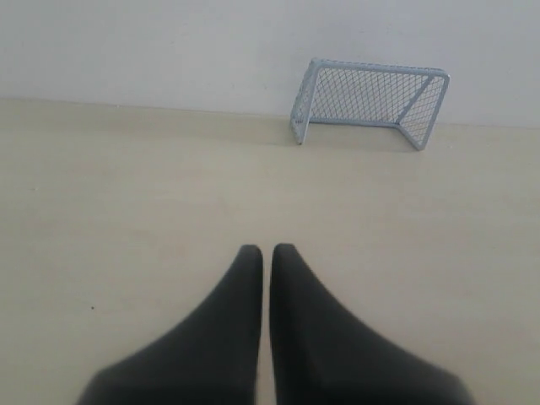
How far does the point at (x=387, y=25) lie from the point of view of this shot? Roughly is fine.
662 mm
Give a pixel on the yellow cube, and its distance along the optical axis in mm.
I can't find the yellow cube in this picture.
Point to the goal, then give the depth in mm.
(x=368, y=102), 710 mm
